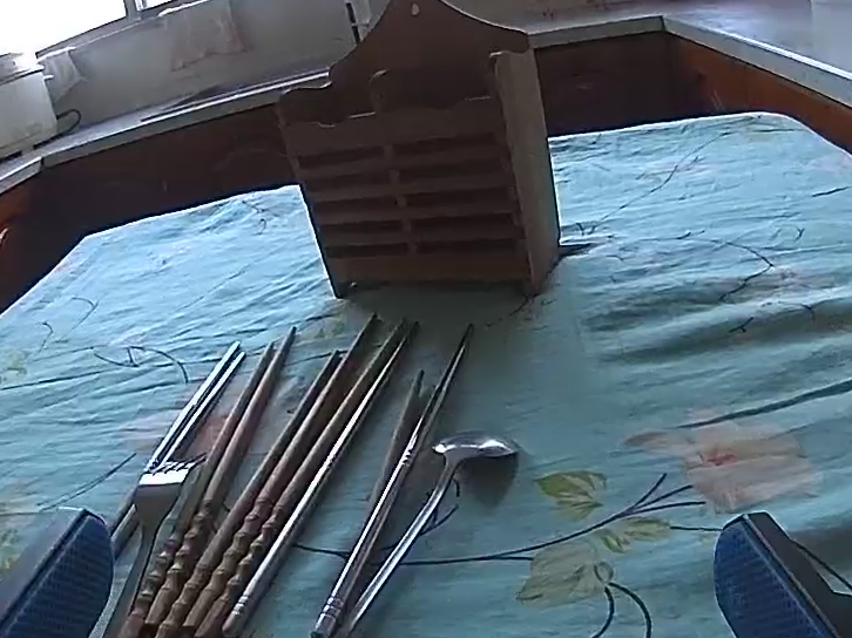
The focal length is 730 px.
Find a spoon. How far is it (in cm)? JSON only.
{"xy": [473, 449], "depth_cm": 27.9}
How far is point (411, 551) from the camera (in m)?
0.25
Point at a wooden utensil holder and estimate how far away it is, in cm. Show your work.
Position in the image: (428, 194)
Edge pixels: (289, 165), (546, 129)
Span in pixels = √((546 − 289)² + (165 − 129)²) = 260 px
True span ≈ 15.9 cm
Distance from the camera = focal length × true span / span in pixels = 730 × 15.9 / 260 = 44.6 cm
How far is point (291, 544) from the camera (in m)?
0.26
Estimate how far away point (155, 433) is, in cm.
36.1
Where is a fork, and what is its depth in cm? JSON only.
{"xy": [143, 534], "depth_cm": 28.2}
